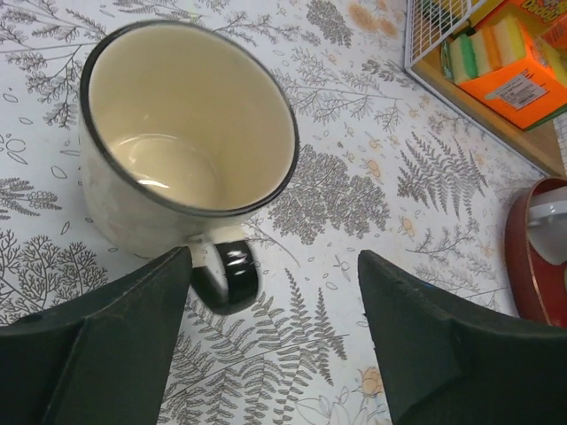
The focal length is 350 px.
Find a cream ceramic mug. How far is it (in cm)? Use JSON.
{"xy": [190, 141], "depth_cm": 20.6}
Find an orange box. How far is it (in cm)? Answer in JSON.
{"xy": [524, 92], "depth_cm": 40.6}
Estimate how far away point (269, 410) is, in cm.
19.4
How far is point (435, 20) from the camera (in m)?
0.382
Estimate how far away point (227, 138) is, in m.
0.194
